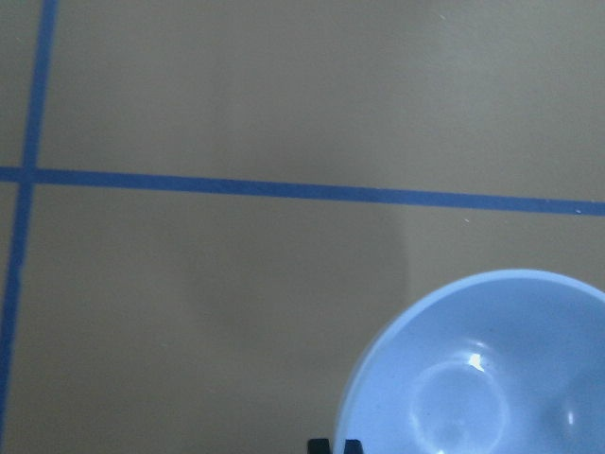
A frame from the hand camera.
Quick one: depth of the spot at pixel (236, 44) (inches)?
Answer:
It's about 11.5 inches away.
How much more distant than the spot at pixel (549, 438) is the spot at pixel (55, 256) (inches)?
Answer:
Around 2.8 inches, I think.
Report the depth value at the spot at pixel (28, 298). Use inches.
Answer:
10.8 inches from the camera.
